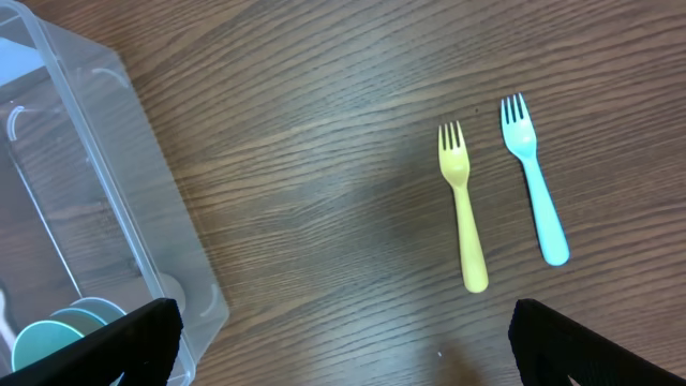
camera-to-surface at (656, 67) distance: 28.5 centimetres
front-most of the surface at (296, 327), the surface at (580, 154): The surface at (580, 154)
the surface at (361, 258) observed depth: 34.1 centimetres
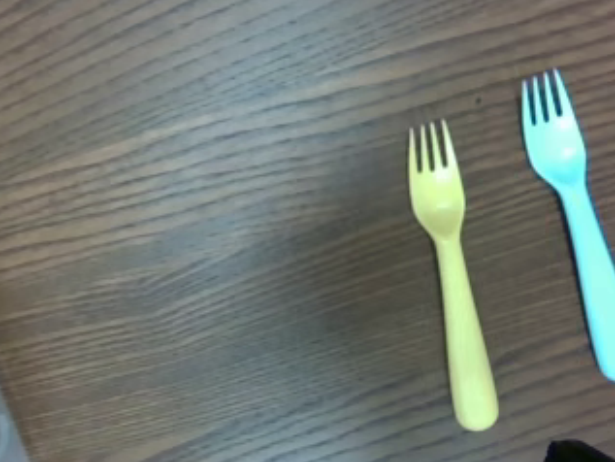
camera-to-surface at (555, 420) distance: 34.3 centimetres
the surface at (257, 189) observed depth: 32.7 centimetres
